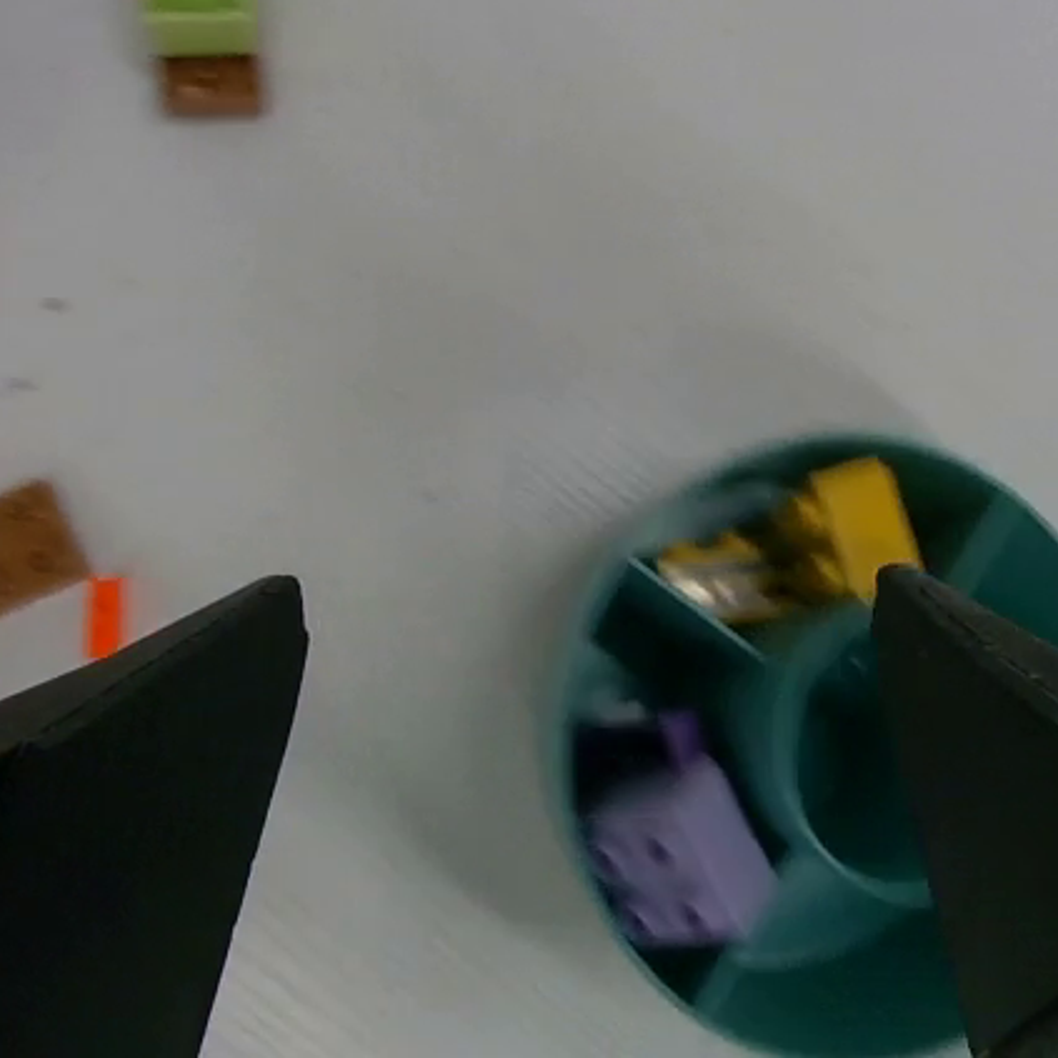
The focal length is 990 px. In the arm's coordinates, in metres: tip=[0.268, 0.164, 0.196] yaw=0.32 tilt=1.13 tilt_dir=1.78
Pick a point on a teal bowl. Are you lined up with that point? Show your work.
Teal bowl: at (836, 976)
Going straight down, the gripper lands at: (494, 657)
Error right in the image ~ 0.086 m
Error up in the image ~ -0.086 m
Image right, in the arm's axes = (cos(yaw), sin(yaw)) = (cos(0.32), sin(0.32)) = (0.949, 0.315)
Image up, in the arm's axes = (-sin(yaw), cos(yaw)) = (-0.315, 0.949)
Move = error right * image right + error up * image up = 0.086 * (0.949, 0.315) + (-0.086) * (-0.315, 0.949) = (0.109, -0.055) m
Target = tip + move = (0.268, 0.164) + (0.109, -0.055) = (0.377, 0.109) m
Length of the move = sqrt(0.109**2 + (-0.055)**2) = 0.122 m
Lined up (within 0.02 m)? 0.122 >= 0.02, so no
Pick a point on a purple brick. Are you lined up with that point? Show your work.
Purple brick: at (676, 856)
Going straight down, the gripper lands at: (494, 657)
Error right in the image ~ 0.030 m
Error up in the image ~ -0.048 m
Image right, in the arm's axes = (cos(yaw), sin(yaw)) = (cos(0.32), sin(0.32)) = (0.949, 0.315)
Image up, in the arm's axes = (-sin(yaw), cos(yaw)) = (-0.315, 0.949)
Move = error right * image right + error up * image up = 0.030 * (0.949, 0.315) + (-0.048) * (-0.315, 0.949) = (0.044, -0.036) m
Target = tip + move = (0.268, 0.164) + (0.044, -0.036) = (0.312, 0.128) m
Length of the move = sqrt(0.044**2 + (-0.036)**2) = 0.057 m
Lined up (within 0.02 m)? 0.057 >= 0.02, so no
